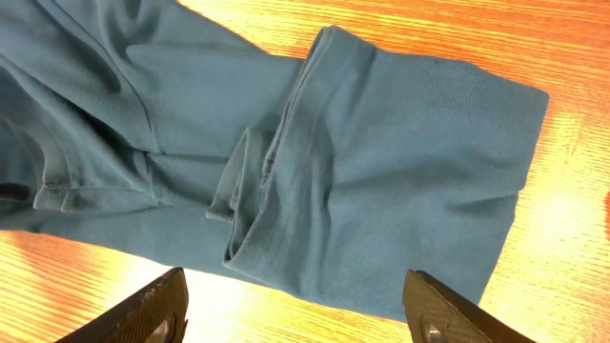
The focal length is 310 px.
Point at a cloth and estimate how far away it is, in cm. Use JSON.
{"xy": [400, 172], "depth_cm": 22.4}
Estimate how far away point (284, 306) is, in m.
0.27
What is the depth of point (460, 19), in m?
0.22
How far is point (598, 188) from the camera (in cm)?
21.6
